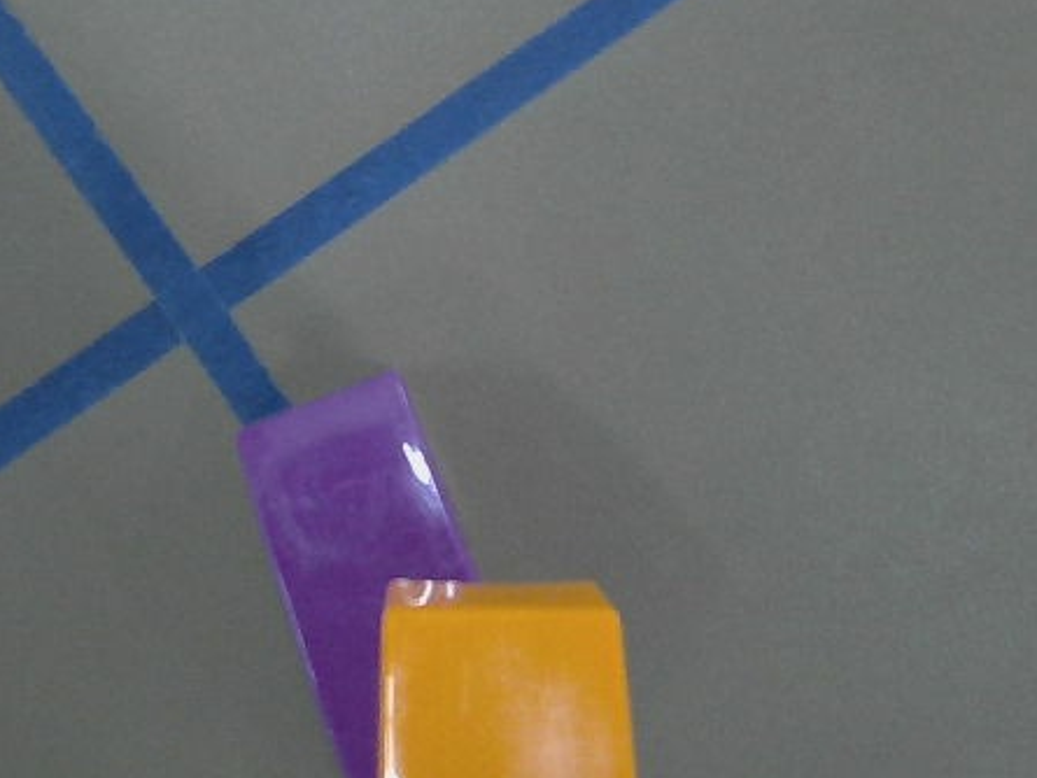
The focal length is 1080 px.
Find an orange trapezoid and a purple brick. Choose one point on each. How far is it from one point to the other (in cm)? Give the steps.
Orange trapezoid: pixel (502, 718), depth ~ 13.3 cm
Purple brick: pixel (350, 499), depth ~ 18.5 cm
Offset across the image ~ 2.8 cm
Depth offset = 18.5 - 13.3 = 5.2 cm
Total distance = sqrt(offset across the image**2 + depth offset**2) = sqrt(2.8**2 + 5.2**2) = 5.9 cm
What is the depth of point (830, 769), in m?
0.20
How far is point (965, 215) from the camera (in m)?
0.21
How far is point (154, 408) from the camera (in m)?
0.21
